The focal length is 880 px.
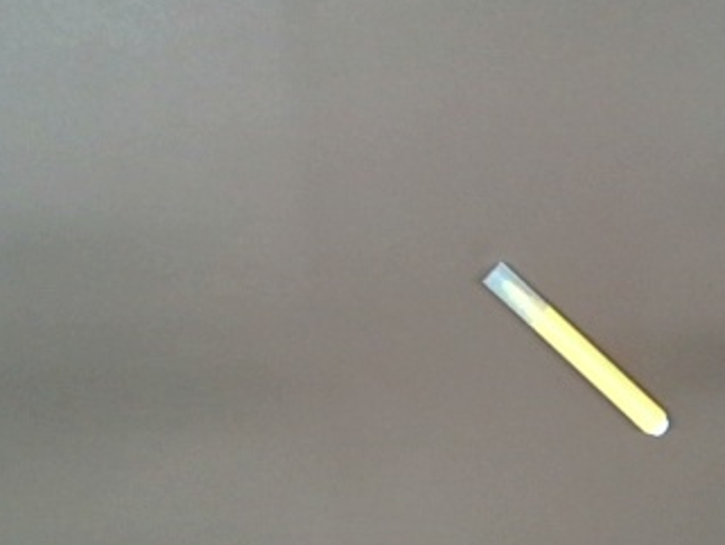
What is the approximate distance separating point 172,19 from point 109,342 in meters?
0.190

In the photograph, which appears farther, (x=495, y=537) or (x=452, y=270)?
(x=495, y=537)

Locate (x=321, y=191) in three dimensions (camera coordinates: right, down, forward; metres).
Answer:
(-0.021, -0.044, 0.484)

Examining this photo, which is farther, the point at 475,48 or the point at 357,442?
the point at 357,442

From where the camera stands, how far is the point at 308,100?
473 mm

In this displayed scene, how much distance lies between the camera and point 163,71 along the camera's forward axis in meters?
0.484

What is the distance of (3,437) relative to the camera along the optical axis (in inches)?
22.19

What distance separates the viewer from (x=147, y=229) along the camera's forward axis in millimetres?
510

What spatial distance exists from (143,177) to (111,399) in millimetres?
138

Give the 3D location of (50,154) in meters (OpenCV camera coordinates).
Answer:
(-0.172, -0.065, 0.509)

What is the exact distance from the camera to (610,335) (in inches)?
18.56

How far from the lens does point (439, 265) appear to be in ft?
1.579

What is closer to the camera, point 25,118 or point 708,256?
point 708,256

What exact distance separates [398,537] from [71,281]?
245 mm

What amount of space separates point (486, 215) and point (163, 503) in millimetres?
270

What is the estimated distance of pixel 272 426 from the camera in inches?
20.72

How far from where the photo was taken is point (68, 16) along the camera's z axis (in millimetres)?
487

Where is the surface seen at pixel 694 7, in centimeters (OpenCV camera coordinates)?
(16.6, -13.2, 42.1)

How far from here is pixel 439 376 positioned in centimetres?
49.8

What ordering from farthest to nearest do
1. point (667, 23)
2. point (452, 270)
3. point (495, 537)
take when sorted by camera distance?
1. point (495, 537)
2. point (452, 270)
3. point (667, 23)

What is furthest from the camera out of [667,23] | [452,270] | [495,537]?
[495,537]

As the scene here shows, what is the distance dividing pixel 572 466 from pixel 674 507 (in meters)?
0.064

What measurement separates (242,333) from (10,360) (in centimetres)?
14.7
